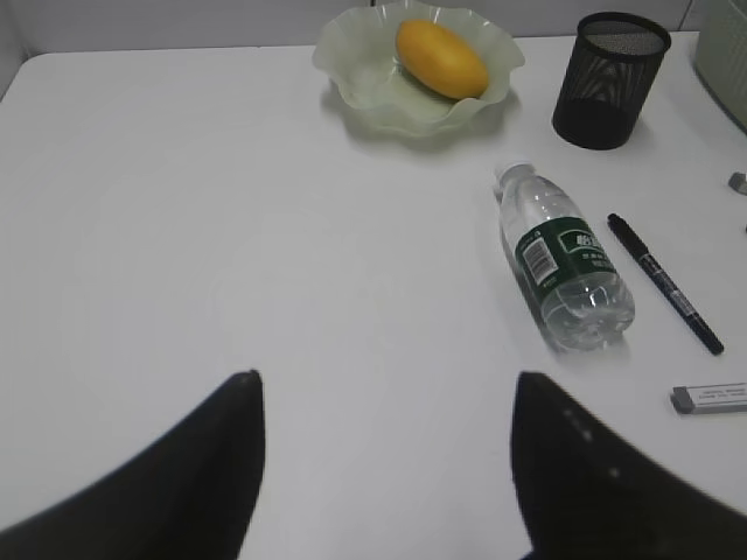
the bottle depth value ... 38 cm
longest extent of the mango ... 11 cm
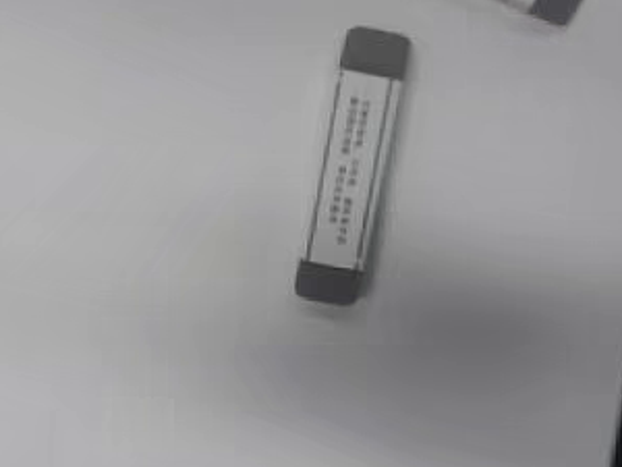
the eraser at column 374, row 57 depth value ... 24 cm
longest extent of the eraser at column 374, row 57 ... 7 cm
